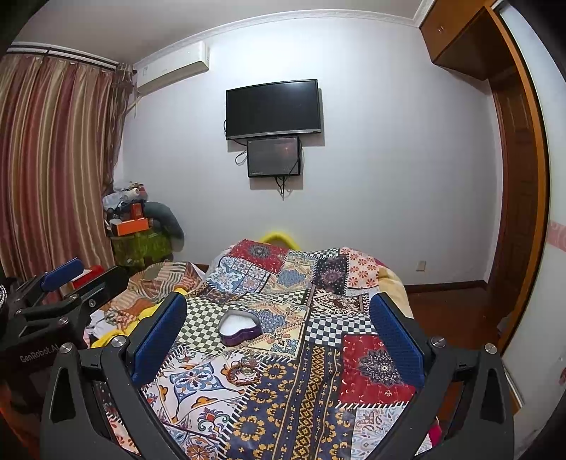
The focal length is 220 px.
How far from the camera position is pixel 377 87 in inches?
50.01

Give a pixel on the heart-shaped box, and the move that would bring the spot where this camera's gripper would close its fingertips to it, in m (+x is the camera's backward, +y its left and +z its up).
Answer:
(238, 327), offset (-0.353, 0.091, -0.186)

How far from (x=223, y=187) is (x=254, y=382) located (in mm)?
1614

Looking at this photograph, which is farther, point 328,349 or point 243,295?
point 243,295

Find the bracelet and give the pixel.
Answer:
(243,372)

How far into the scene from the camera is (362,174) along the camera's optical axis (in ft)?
4.849

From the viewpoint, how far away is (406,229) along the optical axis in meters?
1.499

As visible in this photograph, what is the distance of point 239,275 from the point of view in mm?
829

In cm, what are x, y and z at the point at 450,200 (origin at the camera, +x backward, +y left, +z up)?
(-134.5, -141.4, 27.1)

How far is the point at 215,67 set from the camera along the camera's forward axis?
1480mm

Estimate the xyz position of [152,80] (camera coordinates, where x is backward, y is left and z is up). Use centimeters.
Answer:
(-150.6, 122.0, 151.7)

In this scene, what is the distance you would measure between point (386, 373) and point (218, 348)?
0.362 m

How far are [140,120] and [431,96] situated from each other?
2760mm

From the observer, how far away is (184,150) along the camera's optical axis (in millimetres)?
1725

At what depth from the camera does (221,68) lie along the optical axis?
1474 millimetres

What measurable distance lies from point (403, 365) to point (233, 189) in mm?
1748

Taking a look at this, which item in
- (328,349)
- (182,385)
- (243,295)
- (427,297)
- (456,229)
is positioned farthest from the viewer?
(427,297)

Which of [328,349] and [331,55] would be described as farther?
[331,55]

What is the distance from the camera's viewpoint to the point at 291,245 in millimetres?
1706
